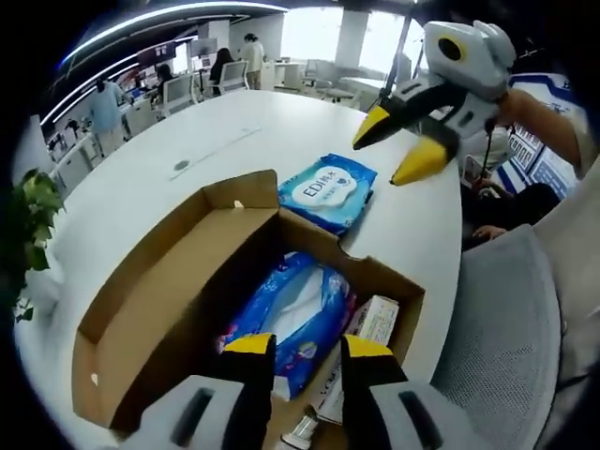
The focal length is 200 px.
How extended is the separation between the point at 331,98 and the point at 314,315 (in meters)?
3.175

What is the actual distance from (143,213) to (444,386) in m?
0.577

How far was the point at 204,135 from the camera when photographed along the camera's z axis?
45.5 centimetres

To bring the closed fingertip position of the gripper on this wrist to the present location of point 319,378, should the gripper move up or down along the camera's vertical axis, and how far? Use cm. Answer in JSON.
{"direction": "down", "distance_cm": 8.8}

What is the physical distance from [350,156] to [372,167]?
0.195 ft

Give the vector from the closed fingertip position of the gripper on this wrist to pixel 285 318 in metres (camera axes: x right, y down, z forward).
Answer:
(-0.017, 0.012, 0.033)

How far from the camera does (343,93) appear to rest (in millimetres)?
2121

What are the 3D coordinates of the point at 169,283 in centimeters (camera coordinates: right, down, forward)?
(-13.7, 3.8, 15.5)

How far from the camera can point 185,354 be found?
0.422 ft

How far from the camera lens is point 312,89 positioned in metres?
3.010

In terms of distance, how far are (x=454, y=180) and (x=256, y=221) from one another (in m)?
0.575

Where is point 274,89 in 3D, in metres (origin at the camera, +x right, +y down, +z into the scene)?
(-0.736, -3.262, 3.174)

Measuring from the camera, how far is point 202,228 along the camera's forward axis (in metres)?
0.230

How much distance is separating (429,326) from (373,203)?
0.727 feet

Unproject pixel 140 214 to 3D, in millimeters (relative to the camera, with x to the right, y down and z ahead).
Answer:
(-327, -58, 275)

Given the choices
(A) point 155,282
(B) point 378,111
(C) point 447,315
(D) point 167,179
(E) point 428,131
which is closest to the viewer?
(E) point 428,131

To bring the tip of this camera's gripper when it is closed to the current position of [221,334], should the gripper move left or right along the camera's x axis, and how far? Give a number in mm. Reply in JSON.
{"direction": "left", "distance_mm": 78}

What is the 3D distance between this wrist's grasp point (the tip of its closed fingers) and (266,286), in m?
0.066

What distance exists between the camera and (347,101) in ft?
7.238

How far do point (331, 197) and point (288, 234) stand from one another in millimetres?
107

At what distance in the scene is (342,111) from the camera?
643 mm

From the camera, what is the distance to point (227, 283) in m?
0.154

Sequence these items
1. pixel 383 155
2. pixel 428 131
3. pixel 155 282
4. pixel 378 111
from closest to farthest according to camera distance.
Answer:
pixel 428 131 → pixel 378 111 → pixel 155 282 → pixel 383 155

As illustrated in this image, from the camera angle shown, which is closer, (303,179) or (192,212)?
(192,212)

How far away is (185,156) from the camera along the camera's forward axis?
15.29 inches

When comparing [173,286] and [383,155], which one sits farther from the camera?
[383,155]

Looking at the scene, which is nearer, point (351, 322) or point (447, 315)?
point (351, 322)
